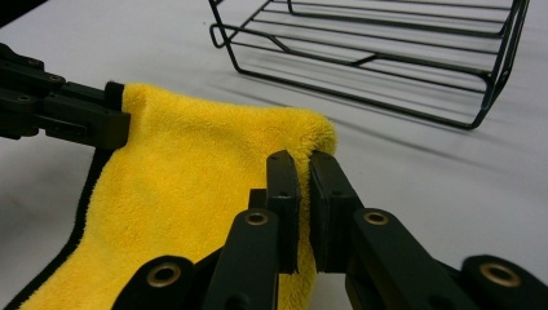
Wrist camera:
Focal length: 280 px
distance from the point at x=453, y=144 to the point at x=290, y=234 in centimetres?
Straight line: 15.4 centimetres.
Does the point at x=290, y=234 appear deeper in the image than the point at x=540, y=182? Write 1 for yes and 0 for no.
0
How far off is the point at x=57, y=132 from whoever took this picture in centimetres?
The depth is 15.0 centimetres.
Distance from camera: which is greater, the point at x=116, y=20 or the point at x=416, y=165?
The point at x=116, y=20, by depth.
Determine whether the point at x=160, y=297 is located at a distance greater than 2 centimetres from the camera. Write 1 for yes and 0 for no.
1
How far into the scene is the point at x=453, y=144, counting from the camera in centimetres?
Roughly 17.9 centimetres.
